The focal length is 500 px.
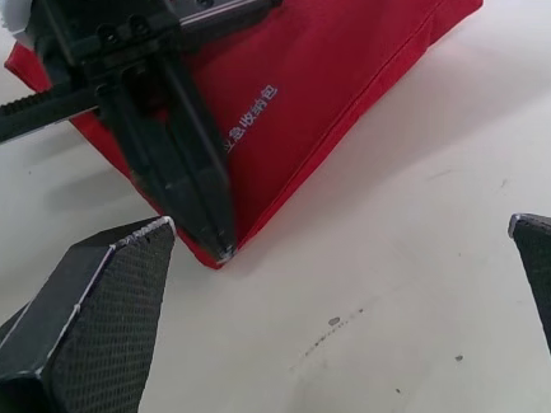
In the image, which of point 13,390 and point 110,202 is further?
point 110,202

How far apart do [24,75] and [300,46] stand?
0.413 ft

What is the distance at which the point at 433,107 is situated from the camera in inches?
8.46

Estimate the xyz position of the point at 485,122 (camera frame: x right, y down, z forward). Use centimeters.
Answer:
(8.8, -3.5, 20.4)

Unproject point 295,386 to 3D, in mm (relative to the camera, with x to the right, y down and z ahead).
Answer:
(6, 49, 136)

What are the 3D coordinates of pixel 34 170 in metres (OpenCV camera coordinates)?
(-0.101, -0.015, 0.210)

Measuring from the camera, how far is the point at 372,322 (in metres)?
0.147

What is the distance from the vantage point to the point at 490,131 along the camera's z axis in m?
0.200

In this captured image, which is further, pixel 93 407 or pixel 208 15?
pixel 208 15

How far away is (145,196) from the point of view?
18.7 centimetres

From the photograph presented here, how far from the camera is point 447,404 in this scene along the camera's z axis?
0.418 ft

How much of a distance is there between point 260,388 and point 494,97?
0.162 metres

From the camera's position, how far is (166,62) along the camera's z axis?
17.0 cm

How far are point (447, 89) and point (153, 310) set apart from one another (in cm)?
18.2

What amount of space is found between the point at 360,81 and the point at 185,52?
0.232ft

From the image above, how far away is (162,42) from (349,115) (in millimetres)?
71

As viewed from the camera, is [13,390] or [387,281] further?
[387,281]

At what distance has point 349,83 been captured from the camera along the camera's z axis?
0.609 feet

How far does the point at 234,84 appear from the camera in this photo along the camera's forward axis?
195 mm

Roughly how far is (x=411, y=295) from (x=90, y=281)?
10.7cm

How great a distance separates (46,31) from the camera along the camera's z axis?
17.2cm
